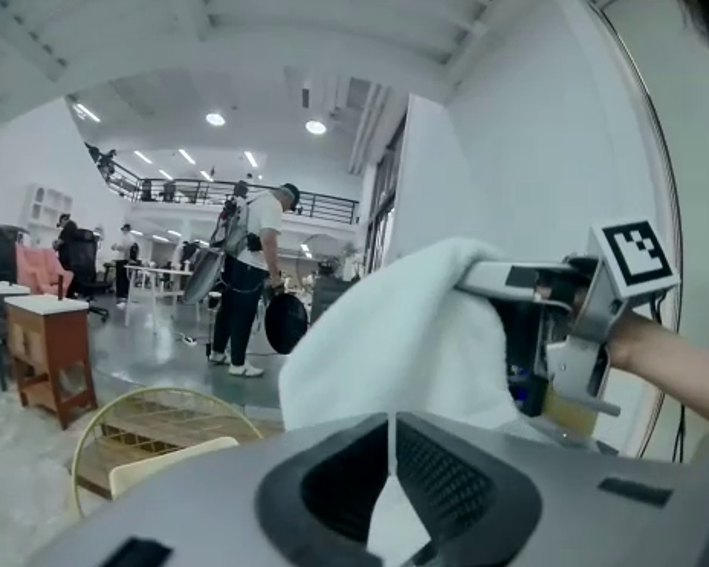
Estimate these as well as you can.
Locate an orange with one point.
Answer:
I don't see the orange anywhere in the frame.
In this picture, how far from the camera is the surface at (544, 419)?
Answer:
around 0.45m
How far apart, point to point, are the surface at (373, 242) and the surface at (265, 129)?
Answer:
around 4.56m
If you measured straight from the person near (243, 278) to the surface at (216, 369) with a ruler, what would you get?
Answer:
around 0.85m
